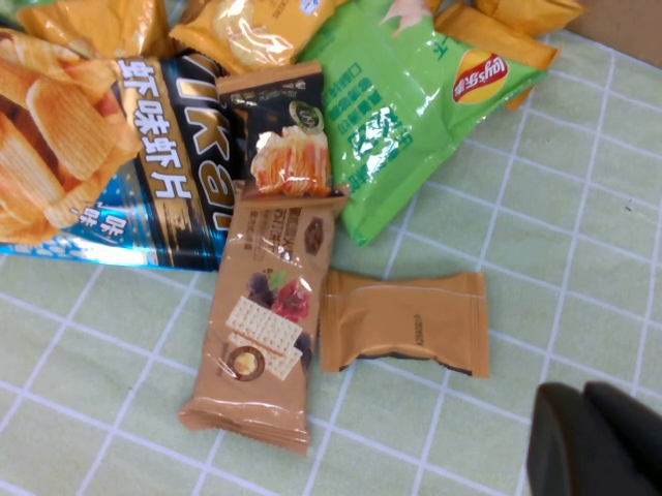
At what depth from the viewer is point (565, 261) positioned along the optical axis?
0.355m

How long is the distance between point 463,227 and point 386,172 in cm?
6.3

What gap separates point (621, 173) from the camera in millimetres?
388

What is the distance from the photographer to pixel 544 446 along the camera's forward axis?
109mm

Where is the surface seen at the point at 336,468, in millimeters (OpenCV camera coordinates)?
(3, 96, 293)

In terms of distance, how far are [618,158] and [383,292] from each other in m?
0.190

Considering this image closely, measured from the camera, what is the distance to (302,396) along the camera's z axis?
0.956 feet

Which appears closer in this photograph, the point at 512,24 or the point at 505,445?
the point at 505,445

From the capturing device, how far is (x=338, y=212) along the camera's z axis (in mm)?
329

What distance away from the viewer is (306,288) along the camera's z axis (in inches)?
12.06

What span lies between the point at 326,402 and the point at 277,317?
48 mm

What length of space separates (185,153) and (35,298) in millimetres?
103

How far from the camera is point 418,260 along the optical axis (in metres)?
0.345

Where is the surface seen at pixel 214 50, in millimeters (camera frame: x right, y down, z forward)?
(-62, -115, 341)

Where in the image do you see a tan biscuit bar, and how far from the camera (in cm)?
(268, 326), 29.9 cm

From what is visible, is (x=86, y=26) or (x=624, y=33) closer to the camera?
(x=86, y=26)

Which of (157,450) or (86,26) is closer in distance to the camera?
(157,450)

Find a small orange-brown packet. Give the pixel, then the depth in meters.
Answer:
(404, 323), 0.303 meters

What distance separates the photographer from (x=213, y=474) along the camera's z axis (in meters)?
0.286
